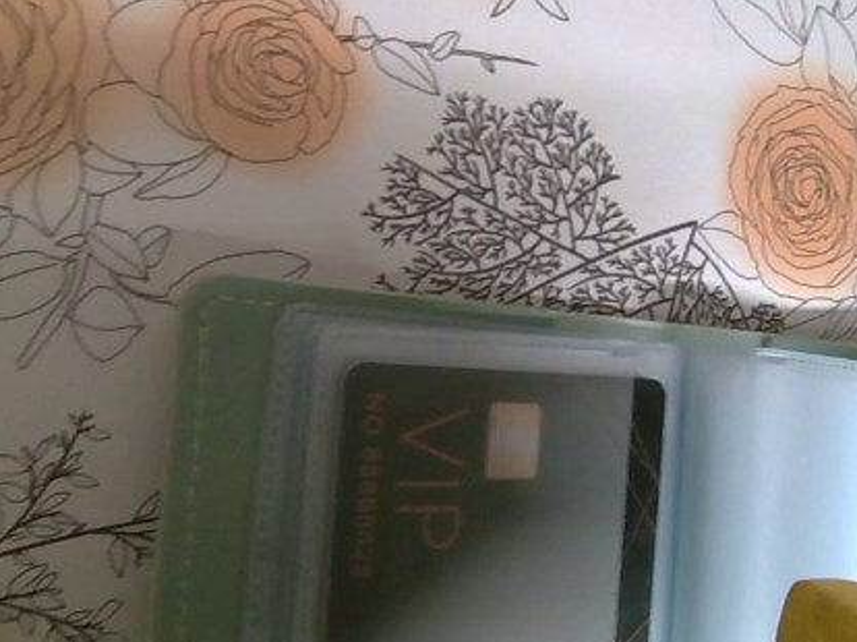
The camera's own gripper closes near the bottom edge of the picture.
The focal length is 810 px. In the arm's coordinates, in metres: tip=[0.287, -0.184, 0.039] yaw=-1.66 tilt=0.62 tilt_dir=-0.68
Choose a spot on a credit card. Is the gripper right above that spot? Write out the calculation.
Credit card: pixel (489, 605)
Where the gripper would land: (328, 579)
Gap right in the picture ≈ 0.023 m
Gap up in the picture ≈ -0.005 m
Picture right, in the arm's axes = (cos(yaw), sin(yaw)) = (cos(-1.66), sin(-1.66)) = (-0.089, -0.996)
Picture up, in the arm's axes = (-sin(yaw), cos(yaw)) = (0.996, -0.089)
Move = gap right × picture right + gap up × picture up = 0.023 × (-0.089, -0.996) + (-0.005) × (0.996, -0.089) = (-0.007, -0.022) m
Goal = tip + move = (0.287, -0.184) + (-0.007, -0.022) = (0.280, -0.206) m
Distance to move = √((-0.007)² + (-0.022)²) = 0.023 m
Lined up (within 0.02 m)? 0.023 ≥ 0.02, so no
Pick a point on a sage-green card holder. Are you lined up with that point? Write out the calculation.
Sage-green card holder: pixel (483, 551)
Where the gripper would land: (328, 579)
Gap right in the picture ≈ 0.022 m
Gap up in the picture ≈ 0.003 m
Picture right, in the arm's axes = (cos(yaw), sin(yaw)) = (cos(-1.66), sin(-1.66)) = (-0.089, -0.996)
Picture up, in the arm's axes = (-sin(yaw), cos(yaw)) = (0.996, -0.089)
Move = gap right × picture right + gap up × picture up = 0.022 × (-0.089, -0.996) + 0.003 × (0.996, -0.089) = (0.001, -0.022) m
Goal = tip + move = (0.287, -0.184) + (0.001, -0.022) = (0.288, -0.206) m
Distance to move = √(0.001² + (-0.022)²) = 0.022 m
Lined up (within 0.02 m)? 0.022 ≥ 0.02, so no
